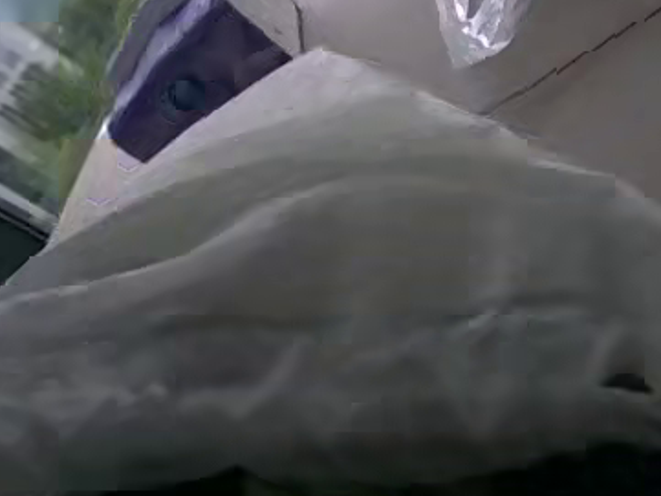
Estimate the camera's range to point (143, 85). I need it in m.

Approx. 0.417m.

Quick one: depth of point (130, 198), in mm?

Approx. 96mm.

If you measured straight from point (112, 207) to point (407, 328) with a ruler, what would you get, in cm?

Approx. 5.3cm.

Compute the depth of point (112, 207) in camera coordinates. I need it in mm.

Approx. 101mm.

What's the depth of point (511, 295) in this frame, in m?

Approx. 0.070m.

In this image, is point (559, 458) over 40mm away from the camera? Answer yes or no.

Yes.

